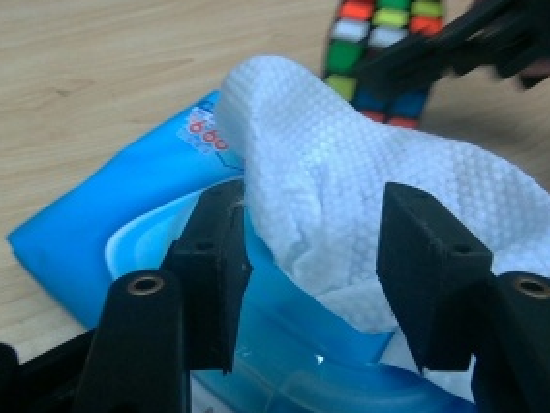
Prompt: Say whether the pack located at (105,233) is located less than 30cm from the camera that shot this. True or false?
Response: True.

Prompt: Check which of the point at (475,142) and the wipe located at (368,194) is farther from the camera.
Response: point at (475,142)

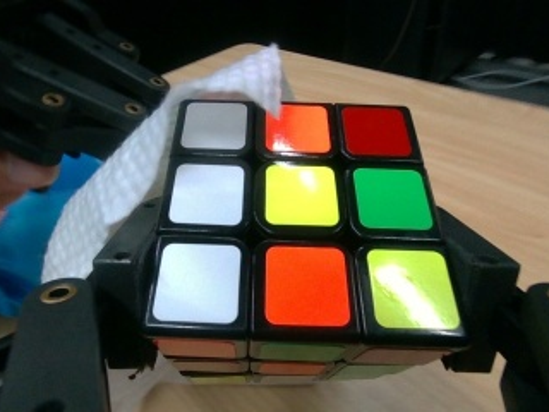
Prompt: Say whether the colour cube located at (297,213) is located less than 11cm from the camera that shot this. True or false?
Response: True.

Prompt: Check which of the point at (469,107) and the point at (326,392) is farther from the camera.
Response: point at (469,107)

